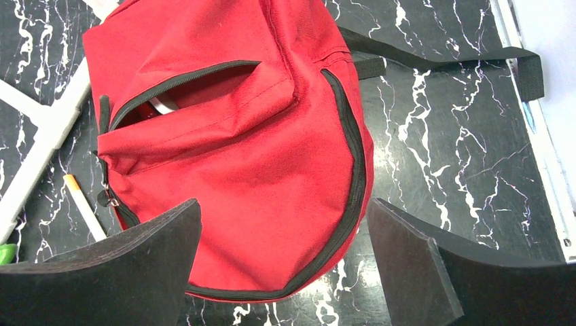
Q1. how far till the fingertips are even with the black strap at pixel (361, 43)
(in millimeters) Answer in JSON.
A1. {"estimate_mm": 286}

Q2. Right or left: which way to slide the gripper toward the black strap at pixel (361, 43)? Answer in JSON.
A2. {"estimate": "right"}

